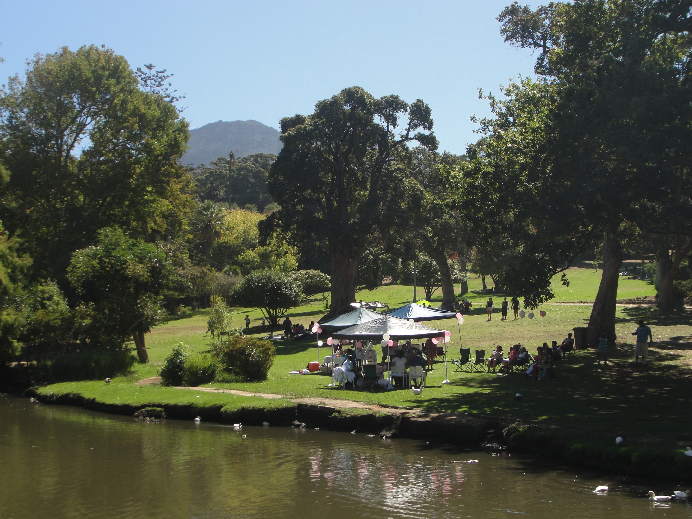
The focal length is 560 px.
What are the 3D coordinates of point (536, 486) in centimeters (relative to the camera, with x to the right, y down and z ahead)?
(379, 451, 1123)

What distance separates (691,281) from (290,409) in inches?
1479

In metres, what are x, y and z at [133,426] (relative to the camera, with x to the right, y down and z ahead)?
(-6.77, 5.32, 18.02)

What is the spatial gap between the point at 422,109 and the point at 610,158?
82.2 ft

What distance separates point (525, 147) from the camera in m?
21.2

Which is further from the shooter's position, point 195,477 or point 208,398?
point 208,398

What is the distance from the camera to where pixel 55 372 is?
2628 cm

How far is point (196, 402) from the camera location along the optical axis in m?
19.1

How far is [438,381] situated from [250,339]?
7.96 m

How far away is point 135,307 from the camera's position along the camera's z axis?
28.9m

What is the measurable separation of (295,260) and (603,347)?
2002 inches

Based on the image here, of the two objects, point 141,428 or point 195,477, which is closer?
point 195,477

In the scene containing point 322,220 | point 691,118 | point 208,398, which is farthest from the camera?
point 322,220

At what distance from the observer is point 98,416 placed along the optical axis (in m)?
19.8

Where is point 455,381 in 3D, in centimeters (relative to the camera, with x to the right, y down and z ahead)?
(412, 457, 2122)

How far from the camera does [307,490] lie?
453 inches

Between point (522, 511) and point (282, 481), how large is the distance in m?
4.99

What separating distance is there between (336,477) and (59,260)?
27.1 meters

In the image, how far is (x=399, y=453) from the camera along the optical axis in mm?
13938

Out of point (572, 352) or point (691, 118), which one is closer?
point (691, 118)

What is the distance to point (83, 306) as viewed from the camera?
1114 inches

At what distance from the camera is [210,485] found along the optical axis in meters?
11.9

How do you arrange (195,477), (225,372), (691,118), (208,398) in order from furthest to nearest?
(225,372) → (208,398) → (691,118) → (195,477)
